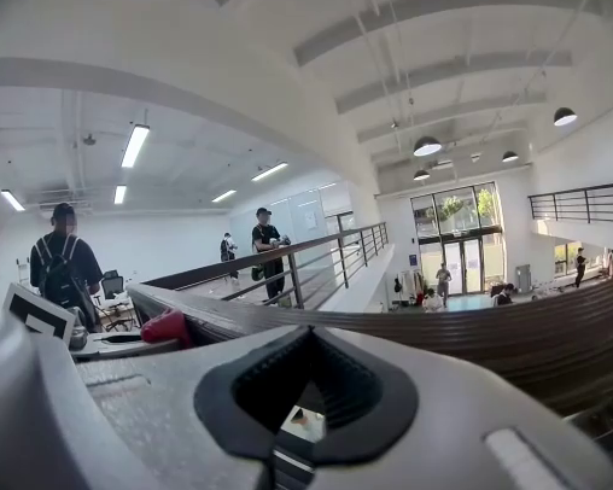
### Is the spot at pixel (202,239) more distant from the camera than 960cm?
nope

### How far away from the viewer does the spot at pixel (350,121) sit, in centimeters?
I'd say 379.0cm.

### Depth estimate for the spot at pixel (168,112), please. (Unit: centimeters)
Somewhere near 227.2cm.

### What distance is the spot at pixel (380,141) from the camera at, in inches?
Estimated at 185.8in.

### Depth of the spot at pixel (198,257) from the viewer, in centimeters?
Its depth is about 568.7cm.

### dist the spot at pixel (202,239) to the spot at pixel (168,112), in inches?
Around 168.7in, point to point.

